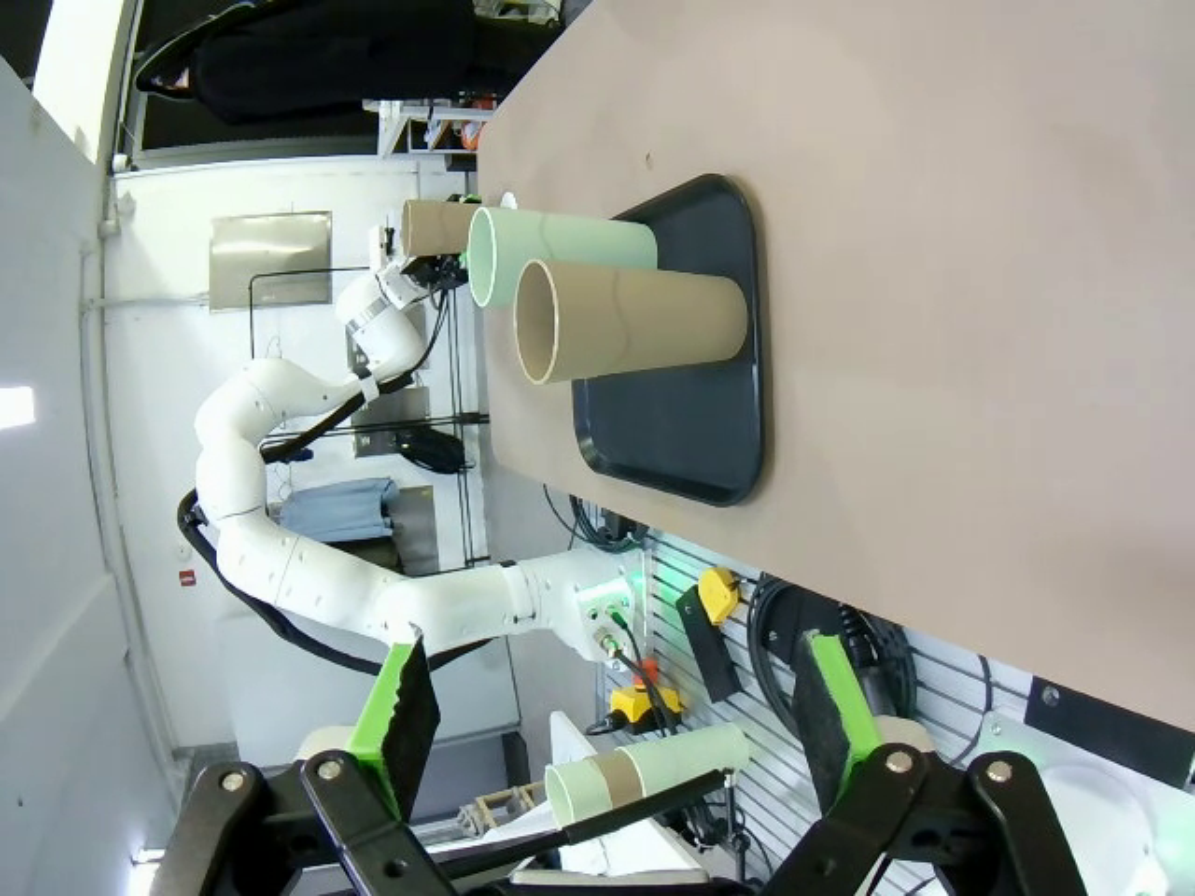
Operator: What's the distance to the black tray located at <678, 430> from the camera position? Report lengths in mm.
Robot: Roughly 602 millimetres from the viewpoint.
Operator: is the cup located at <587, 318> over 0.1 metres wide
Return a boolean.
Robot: false
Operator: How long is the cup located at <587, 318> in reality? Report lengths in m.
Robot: 0.173 metres end to end.
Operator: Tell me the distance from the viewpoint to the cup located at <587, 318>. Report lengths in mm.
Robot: It's about 424 millimetres away.
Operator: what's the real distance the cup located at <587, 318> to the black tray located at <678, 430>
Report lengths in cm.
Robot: Around 20.4 centimetres, point to point.
